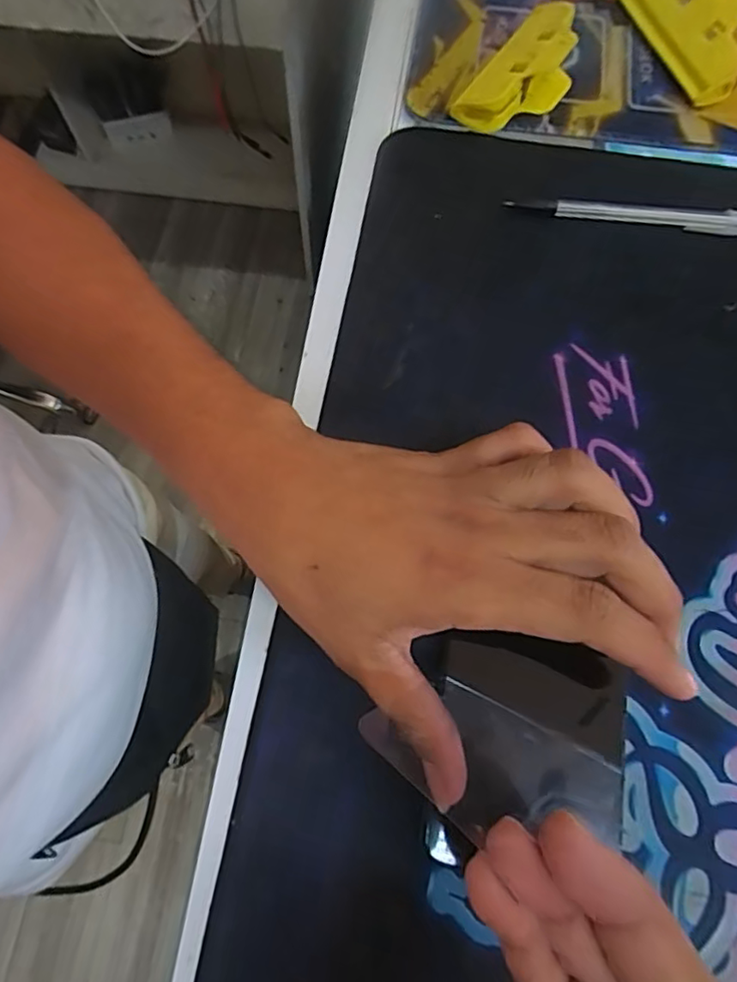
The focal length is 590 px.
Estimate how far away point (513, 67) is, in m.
0.33
